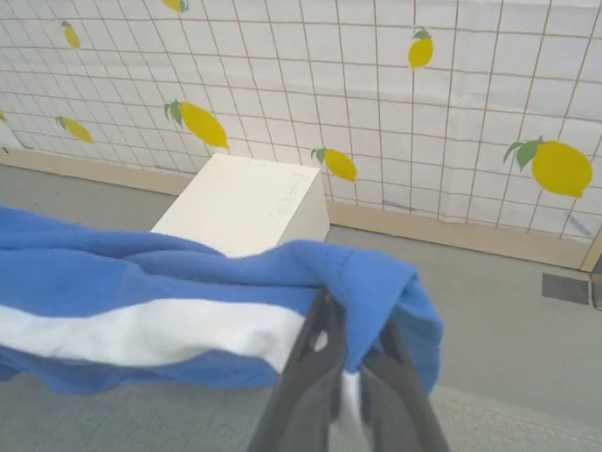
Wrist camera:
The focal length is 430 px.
- Point (583,52) or point (517,159): which one is farther away from the camera?
- Point (517,159) is the farther one.
- Point (521,98) or point (414,216): which one is farther away from the camera?
- Point (414,216) is the farther one.
- Point (398,33) or point (511,198): which one is farther away from the camera?
- Point (511,198) is the farther one.
